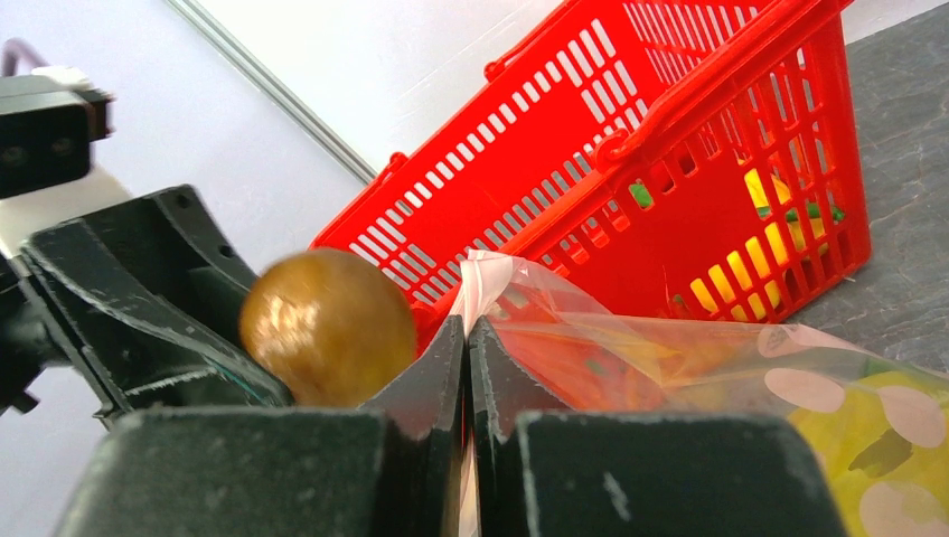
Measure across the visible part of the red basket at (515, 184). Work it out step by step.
Physical span ≈ 42.7 cm
Edges: (378, 177), (857, 151)
Apparent span = sqrt((857 - 378)^2 + (177 - 151)^2) = 480 px
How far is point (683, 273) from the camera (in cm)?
31.6
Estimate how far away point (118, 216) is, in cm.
21.9
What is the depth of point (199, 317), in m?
0.234
